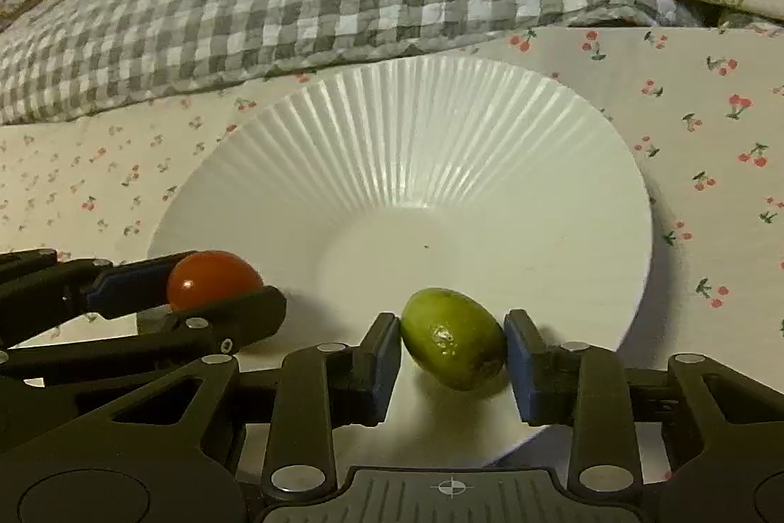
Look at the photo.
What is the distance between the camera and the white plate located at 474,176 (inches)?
About 9.6 inches
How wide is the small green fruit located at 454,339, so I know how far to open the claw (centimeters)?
About 3.1 centimeters
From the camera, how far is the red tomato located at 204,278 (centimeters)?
About 17.1 centimeters
